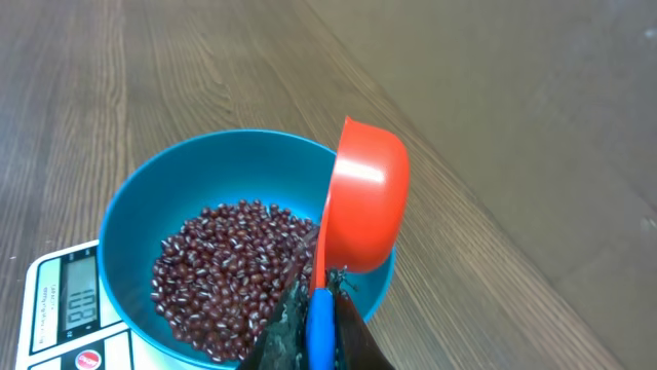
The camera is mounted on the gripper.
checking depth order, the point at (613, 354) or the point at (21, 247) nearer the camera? the point at (21, 247)
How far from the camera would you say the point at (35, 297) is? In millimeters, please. 226 millimeters
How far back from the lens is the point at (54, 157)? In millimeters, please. 329 millimeters
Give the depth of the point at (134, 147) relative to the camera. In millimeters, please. 361 millimeters
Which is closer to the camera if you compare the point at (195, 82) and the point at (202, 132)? the point at (202, 132)
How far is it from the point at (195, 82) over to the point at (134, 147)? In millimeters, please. 152 millimeters
